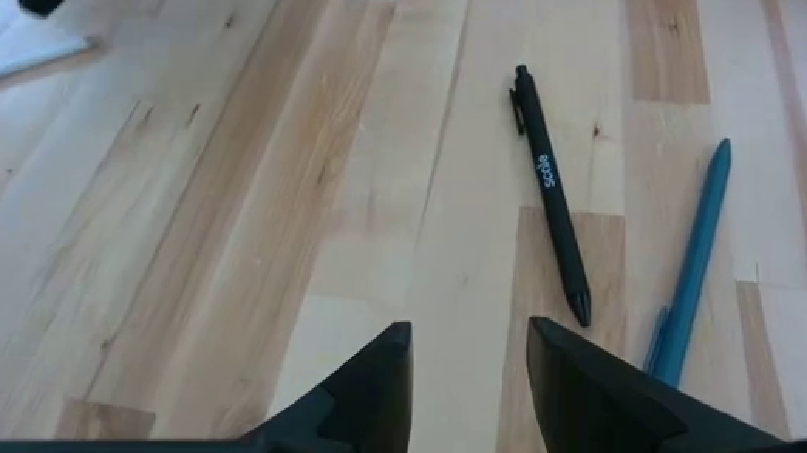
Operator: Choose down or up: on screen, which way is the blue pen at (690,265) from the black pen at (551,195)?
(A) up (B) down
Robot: (B) down
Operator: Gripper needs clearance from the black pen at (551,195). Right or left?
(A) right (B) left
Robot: (B) left
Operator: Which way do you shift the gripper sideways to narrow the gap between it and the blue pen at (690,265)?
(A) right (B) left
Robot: (A) right
